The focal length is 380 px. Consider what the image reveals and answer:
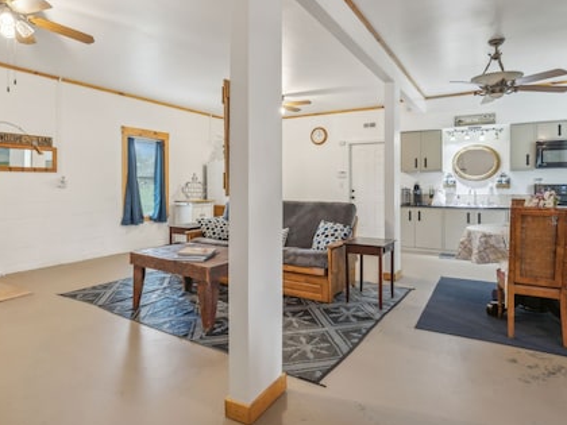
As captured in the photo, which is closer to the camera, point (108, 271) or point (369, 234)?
point (108, 271)

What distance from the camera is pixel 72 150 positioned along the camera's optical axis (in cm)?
527

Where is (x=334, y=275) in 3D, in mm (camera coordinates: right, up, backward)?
(484, -609, -3743)

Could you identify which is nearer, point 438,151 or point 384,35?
point 384,35

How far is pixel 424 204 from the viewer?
22.1ft

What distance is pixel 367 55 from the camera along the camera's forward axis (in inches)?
138

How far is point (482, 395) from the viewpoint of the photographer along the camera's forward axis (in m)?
2.20

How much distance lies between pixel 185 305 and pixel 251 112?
2.40m

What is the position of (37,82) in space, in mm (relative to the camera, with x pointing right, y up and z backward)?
(-3304, 1739, -4775)

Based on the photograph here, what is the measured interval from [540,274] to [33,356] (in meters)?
3.60

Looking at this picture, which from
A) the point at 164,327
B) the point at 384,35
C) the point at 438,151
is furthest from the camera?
the point at 438,151

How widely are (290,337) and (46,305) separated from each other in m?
2.39

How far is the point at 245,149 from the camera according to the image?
180 cm

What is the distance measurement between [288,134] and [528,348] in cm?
621

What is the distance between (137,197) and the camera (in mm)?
6117

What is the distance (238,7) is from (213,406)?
2.04m

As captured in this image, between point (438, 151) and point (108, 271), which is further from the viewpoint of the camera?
point (438, 151)

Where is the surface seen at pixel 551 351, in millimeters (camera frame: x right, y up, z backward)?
(1850, -954, -2764)

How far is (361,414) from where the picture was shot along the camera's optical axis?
1992mm

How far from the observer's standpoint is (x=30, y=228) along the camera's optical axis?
4.83 meters

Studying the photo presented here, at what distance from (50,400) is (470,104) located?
6.72 metres

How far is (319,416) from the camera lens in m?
1.97

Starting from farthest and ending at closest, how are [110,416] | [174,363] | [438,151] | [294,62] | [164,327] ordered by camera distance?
[438,151] → [294,62] → [164,327] → [174,363] → [110,416]
